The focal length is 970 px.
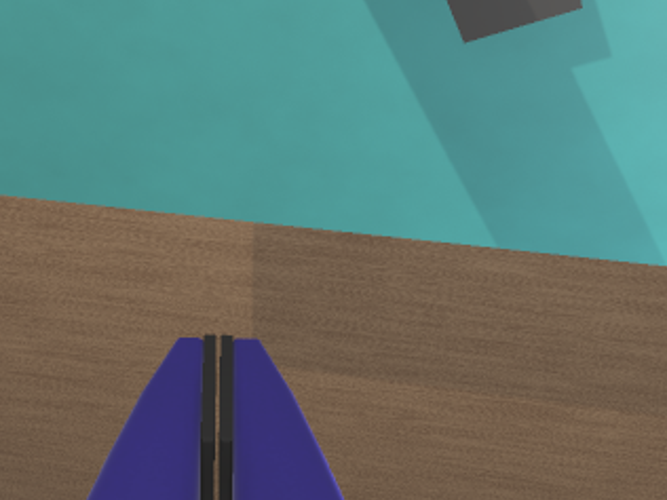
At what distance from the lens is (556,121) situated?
1.643 ft

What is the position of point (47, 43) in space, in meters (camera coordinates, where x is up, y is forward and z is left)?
(0.108, 0.485, 0.149)

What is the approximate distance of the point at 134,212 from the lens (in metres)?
1.646

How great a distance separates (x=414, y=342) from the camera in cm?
184.9

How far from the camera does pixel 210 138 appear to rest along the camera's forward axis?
1.728 ft

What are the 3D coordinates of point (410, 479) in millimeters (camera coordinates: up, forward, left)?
(-509, 2222, -165)

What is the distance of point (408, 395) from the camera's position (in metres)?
1.979

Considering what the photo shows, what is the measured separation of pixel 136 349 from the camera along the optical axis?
1951mm

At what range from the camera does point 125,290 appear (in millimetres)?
1810

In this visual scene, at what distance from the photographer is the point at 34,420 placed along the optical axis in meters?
2.206

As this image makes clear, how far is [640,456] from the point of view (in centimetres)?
205.8
